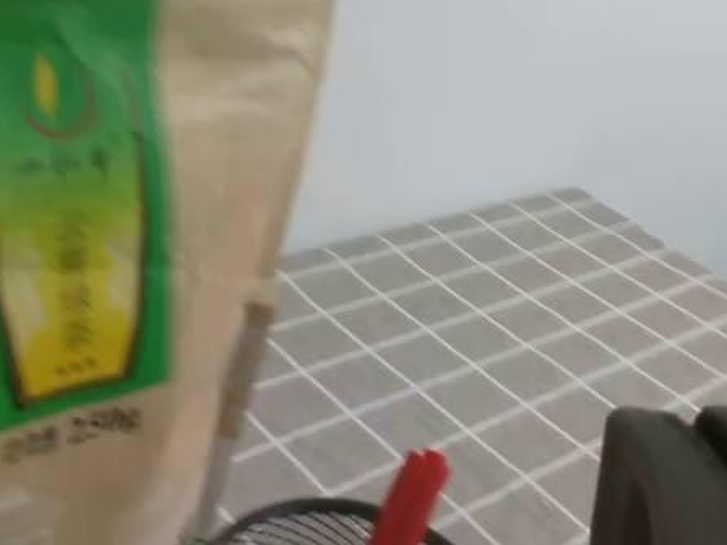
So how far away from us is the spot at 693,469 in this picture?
Maybe 9.6 centimeters.

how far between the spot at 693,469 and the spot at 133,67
Somewhere around 17.8 centimeters.

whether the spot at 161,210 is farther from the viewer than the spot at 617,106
no

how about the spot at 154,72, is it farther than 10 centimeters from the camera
yes

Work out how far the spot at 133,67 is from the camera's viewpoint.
I'd say 23.6 centimeters.

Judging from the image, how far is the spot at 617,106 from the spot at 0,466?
Roughly 65.0 centimeters in a straight line.

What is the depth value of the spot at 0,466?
I'd say 23.6 centimeters.

